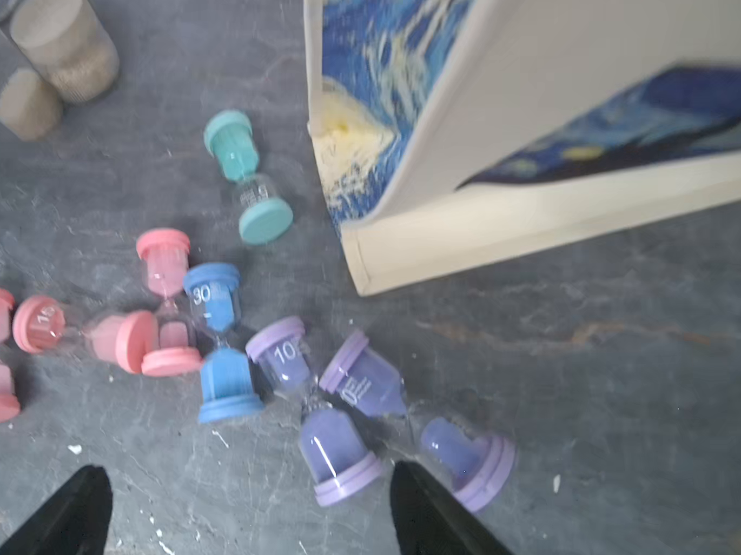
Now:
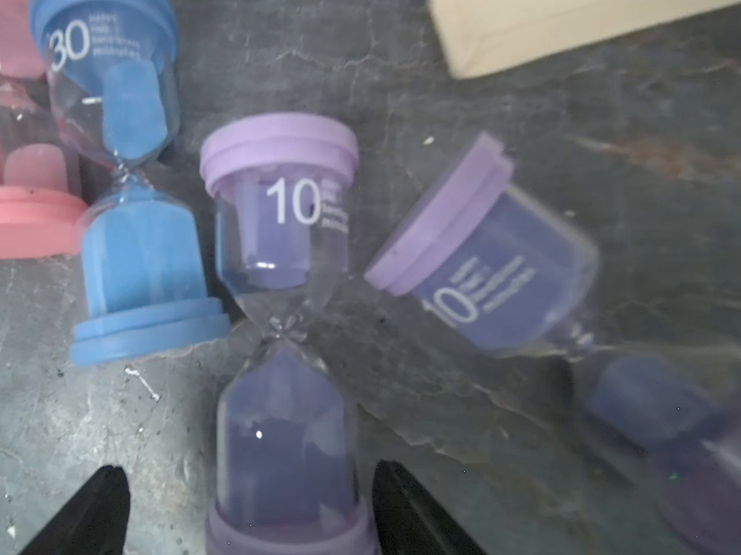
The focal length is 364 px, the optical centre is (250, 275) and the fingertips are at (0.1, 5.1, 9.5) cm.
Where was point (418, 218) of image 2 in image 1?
[332, 360]
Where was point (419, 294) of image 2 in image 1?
[338, 392]
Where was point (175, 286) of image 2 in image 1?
[241, 388]
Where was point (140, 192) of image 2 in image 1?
[225, 349]
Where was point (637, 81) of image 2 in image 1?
[437, 297]
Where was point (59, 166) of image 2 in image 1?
[184, 332]
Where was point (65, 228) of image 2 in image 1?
[196, 364]
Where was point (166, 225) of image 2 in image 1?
[237, 362]
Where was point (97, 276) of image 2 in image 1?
[210, 383]
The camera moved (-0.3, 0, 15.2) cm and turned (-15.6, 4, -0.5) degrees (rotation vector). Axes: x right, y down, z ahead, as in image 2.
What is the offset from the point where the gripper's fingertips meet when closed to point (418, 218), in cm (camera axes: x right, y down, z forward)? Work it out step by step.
In image 1: (332, 360)
Lens distortion: small
With the camera's turn undone = (332, 360) rotated by (15.6, -4, 0.5) degrees = (304, 259)
Parallax in x = 304 − 418 = -114 px
Pixels from centre = 304 − 250 = 54 px
Depth = (focal length × move right − pixels from centre × move ahead) ÷ parallax = (364 × (-0.3) − 54 × 15.2) ÷ (-114) = (-109.2 − 820.8) ÷ (-114) = -930 ÷ (-114) = 8.2 cm
Right of the camera = (x − centre x) × depth ÷ focal length = (418 − 250) × 8.2 ÷ 364 = 3.8 cm
Down from the camera = (y − centre y) × depth ÷ focal length = (218 − 275) × 8.2 ÷ 364 = -1.3 cm
Offset = (right, down, depth) − fingertips = (3.8, -1.3, 8.2) − (0.1, 5.1, 9.5) = (3.7, -6.4, -1.3) cm
If I closed now, would that point be between the fingertips? no
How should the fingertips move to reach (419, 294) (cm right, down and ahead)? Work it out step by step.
In image 1: (338, 392)
Lens distortion: small
With the camera's turn undone = (338, 392) rotated by (15.6, -4, 0.5) degrees = (307, 289)
Parallax in x = 307 − 419 = -112 px
Pixels from centre = 307 − 250 = 57 px
Depth = (focal length × move right − pixels from centre × move ahead) ÷ parallax = (364 × (-0.3) − 57 × 15.2) ÷ (-112) = (-109.2 − 866.4) ÷ (-112) = -975.6 ÷ (-112) = 8.7 cm
Right of the camera = (x − centre x) × depth ÷ focal length = (419 − 250) × 8.7 ÷ 364 = 4.0 cm
Down from the camera = (y − centre y) × depth ÷ focal length = (294 − 275) × 8.7 ÷ 364 = 0.5 cm
Offset = (right, down, depth) − fingertips = (4.0, 0.5, 8.7) − (0.1, 5.1, 9.5) = (3.9, -4.6, -0.8) cm
If I closed now, would that point be between the fingertips? no
